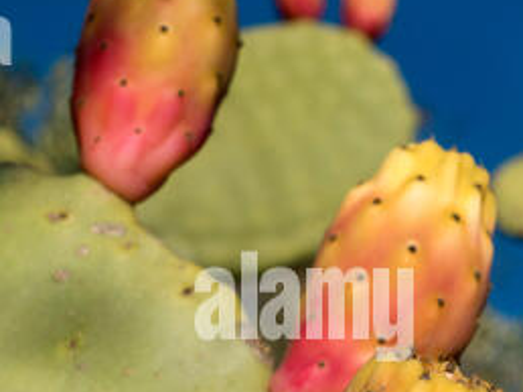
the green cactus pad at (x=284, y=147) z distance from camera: 105 centimeters
